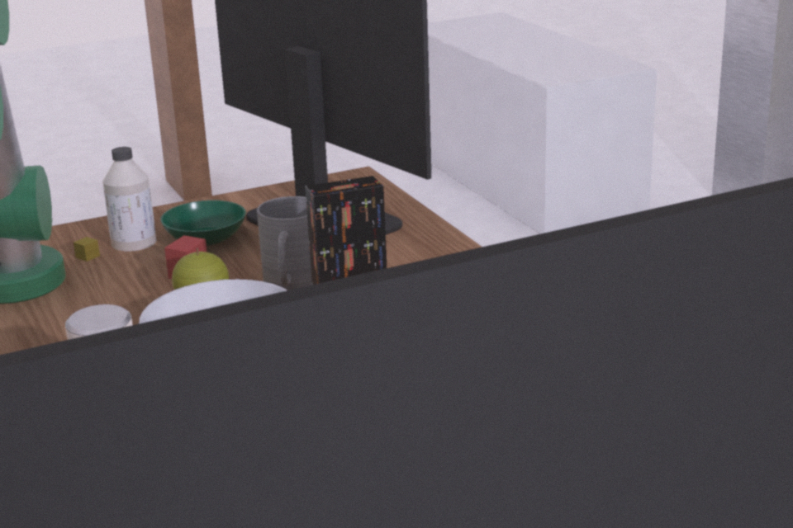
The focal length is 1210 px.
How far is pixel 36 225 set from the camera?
1.660 metres

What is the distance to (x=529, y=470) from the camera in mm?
1067

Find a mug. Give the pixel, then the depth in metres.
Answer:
(285, 242), 1.621 metres

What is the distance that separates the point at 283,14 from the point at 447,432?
99.0 centimetres

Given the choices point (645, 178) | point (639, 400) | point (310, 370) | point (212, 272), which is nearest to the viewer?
point (310, 370)

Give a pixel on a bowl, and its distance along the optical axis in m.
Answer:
(204,220), 1.911 m

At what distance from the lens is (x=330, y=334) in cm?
92.7

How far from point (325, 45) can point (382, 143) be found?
0.175 meters

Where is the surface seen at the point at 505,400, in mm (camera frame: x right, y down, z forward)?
(92, 116, 1026)

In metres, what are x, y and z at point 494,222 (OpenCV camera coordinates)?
(0.285, -0.121, 3.529)

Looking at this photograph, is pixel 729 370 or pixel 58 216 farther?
pixel 58 216

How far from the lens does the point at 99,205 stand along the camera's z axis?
376.9 centimetres

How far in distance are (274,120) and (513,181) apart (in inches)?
65.52

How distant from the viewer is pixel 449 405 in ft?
3.287

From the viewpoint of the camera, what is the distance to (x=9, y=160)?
1.624 meters

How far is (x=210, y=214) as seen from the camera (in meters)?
1.914

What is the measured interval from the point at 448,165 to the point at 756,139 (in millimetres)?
971

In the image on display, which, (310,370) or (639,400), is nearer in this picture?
(310,370)

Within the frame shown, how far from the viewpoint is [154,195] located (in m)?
3.832
